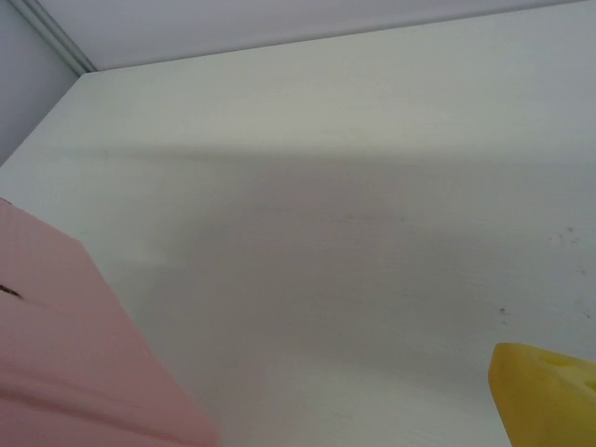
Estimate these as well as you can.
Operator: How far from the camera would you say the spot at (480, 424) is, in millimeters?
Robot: It's about 197 mm away.
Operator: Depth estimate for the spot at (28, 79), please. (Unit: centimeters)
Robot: Somewhere near 61.9 cm.
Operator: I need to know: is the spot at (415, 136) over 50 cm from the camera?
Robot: Nope
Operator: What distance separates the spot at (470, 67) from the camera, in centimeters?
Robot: It's about 34.6 cm away.
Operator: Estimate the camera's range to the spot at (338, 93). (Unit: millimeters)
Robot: That's 390 mm.
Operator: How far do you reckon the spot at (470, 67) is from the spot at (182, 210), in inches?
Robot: Estimated: 12.4 in.
